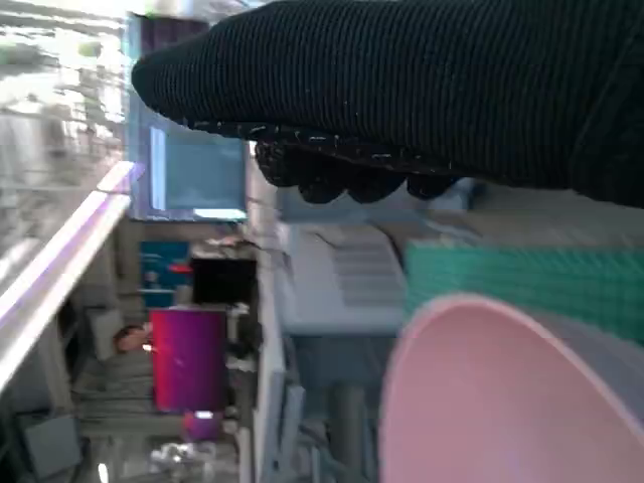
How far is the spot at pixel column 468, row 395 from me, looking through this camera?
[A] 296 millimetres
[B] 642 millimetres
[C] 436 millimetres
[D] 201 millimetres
D
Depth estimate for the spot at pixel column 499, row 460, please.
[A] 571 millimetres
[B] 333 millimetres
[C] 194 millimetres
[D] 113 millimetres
C
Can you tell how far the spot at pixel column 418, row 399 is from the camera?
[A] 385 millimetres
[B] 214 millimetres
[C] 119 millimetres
B
